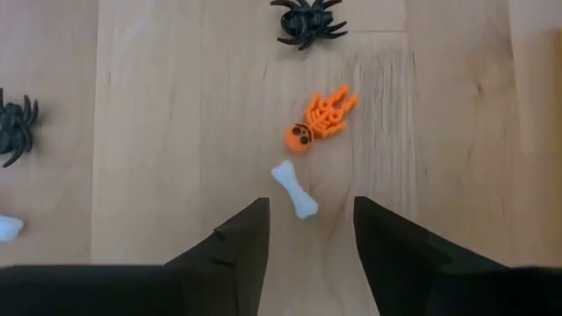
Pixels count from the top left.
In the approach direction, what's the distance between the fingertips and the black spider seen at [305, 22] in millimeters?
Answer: About 45 millimeters.
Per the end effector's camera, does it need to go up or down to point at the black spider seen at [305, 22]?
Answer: Up.
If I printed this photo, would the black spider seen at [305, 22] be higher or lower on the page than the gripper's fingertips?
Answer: The black spider seen at [305, 22] is higher in the photo.
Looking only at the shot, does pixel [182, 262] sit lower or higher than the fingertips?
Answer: In the shot, pixel [182, 262] appears lower than the fingertips.
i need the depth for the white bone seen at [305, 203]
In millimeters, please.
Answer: About 126 millimeters.
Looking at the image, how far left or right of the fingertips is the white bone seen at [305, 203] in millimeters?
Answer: Left 1 millimeter.
